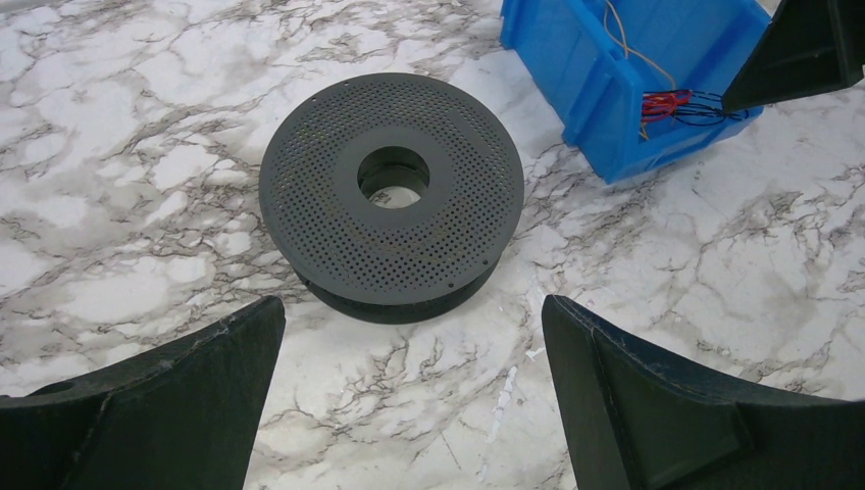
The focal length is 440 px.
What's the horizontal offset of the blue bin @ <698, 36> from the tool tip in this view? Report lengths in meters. Right by 0.255 metres.
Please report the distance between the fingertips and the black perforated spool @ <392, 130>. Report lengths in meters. 0.232 metres.
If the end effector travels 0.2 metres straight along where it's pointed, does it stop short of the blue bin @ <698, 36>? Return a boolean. True
